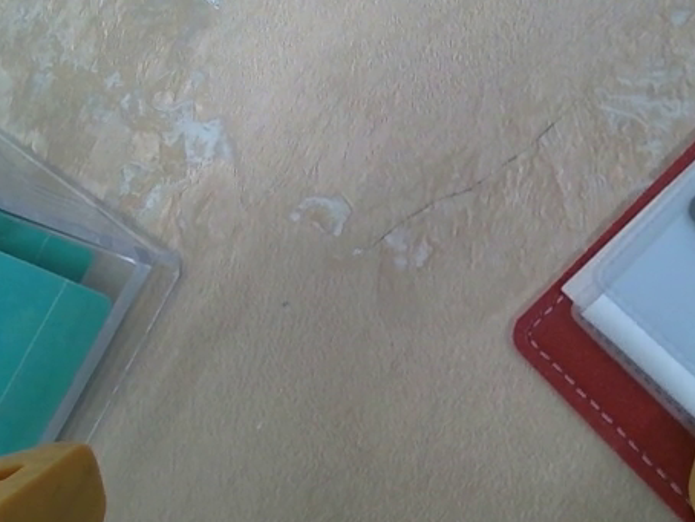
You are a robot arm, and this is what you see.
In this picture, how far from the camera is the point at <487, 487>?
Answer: The z-distance from the camera to the point at <487, 487> is 11 cm.
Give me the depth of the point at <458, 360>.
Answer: The point at <458, 360> lies at roughly 12 cm from the camera.
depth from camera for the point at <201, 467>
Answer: From the viewpoint of this photo, the point at <201, 467> is 14 cm away.
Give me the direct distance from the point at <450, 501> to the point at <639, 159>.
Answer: The actual distance between the point at <450, 501> and the point at <639, 159> is close to 7 cm.
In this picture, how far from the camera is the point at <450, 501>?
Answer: The point at <450, 501> has a depth from the camera of 11 cm.
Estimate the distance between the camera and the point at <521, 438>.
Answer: Measured from the camera, the point at <521, 438> is 11 cm away.
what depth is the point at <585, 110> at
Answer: The point at <585, 110> appears at a camera distance of 11 cm.
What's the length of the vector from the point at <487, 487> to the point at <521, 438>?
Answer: As the crow flies, the point at <487, 487> to the point at <521, 438> is 1 cm.
